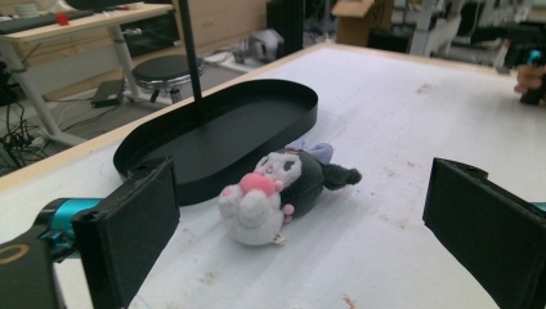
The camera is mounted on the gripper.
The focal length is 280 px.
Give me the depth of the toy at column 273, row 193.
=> ~0.226 m
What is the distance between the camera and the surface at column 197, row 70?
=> ~0.375 m
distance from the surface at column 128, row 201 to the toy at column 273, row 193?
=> ~0.166 m
